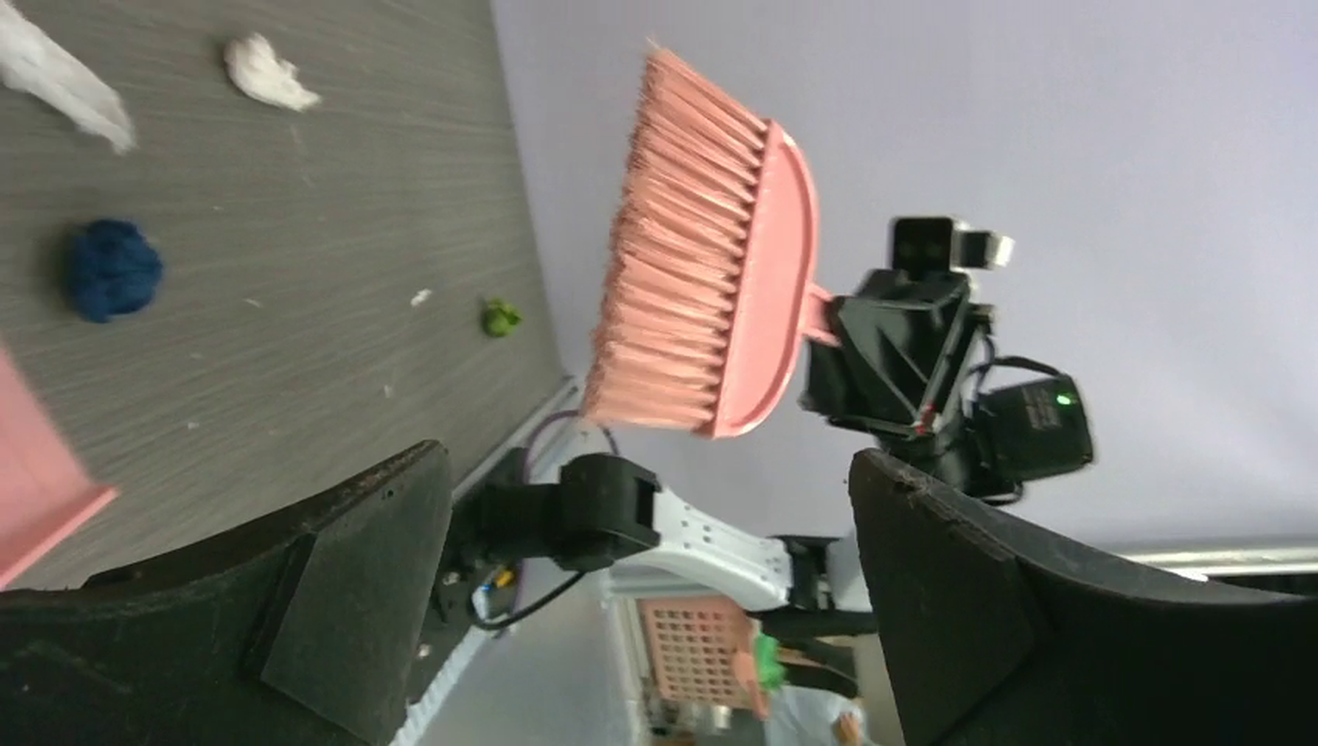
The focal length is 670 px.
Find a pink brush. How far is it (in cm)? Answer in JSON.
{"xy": [715, 302], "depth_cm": 21.9}
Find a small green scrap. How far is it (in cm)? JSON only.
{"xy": [501, 317], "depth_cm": 62.0}
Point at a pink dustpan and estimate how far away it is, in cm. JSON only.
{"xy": [52, 498], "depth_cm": 24.0}
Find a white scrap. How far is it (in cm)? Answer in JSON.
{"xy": [263, 73], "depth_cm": 35.2}
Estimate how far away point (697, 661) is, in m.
0.973
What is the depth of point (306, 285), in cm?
38.7
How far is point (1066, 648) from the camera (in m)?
0.069
